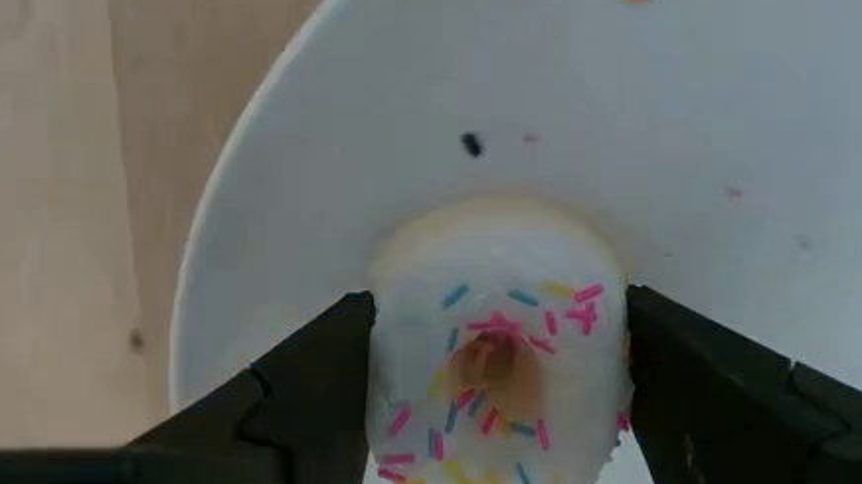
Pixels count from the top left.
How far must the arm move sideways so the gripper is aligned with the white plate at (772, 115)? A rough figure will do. right by 44 mm
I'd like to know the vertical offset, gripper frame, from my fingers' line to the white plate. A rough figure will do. up by 32 mm
